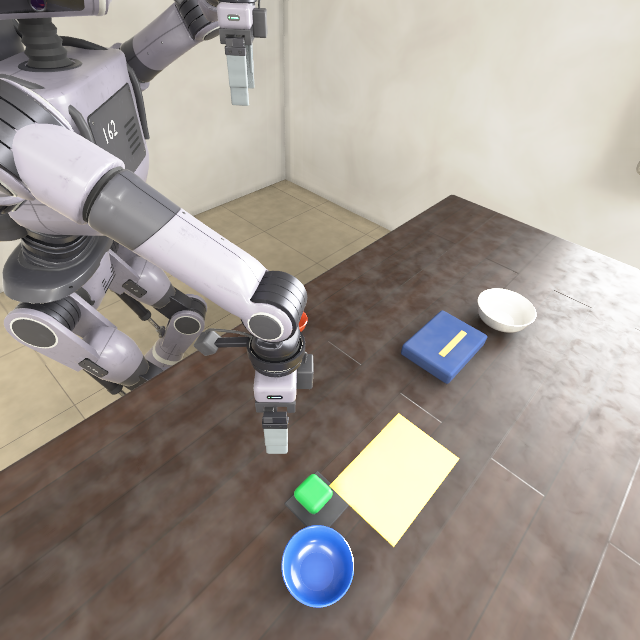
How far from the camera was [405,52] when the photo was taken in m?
1.972

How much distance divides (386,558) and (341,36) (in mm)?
2454

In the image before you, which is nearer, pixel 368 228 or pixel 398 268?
pixel 398 268

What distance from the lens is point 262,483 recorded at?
0.608 meters

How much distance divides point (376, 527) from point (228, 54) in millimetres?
741

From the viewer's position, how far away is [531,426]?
701 mm

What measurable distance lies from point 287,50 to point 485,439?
2601 millimetres

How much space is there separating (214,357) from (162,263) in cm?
41.3

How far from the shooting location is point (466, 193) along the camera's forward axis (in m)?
2.107

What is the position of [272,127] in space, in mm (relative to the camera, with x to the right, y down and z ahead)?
(-319, -1292, 2709)

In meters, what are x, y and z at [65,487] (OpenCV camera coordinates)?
(-0.372, 0.245, 0.591)

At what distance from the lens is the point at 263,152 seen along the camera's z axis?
9.059ft

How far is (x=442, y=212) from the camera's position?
123.3cm

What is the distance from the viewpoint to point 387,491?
23.85 inches

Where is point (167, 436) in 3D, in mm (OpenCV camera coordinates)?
(-248, 189, 656)

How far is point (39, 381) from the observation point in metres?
1.631

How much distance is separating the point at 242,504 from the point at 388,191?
2.198m

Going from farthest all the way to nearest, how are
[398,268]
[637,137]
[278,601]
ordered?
[637,137]
[398,268]
[278,601]

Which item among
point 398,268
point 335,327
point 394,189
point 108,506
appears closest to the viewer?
point 108,506

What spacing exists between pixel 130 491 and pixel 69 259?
1.935 ft

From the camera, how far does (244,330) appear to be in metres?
0.836

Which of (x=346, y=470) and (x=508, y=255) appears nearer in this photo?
(x=346, y=470)

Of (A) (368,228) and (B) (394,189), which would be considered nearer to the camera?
(B) (394,189)
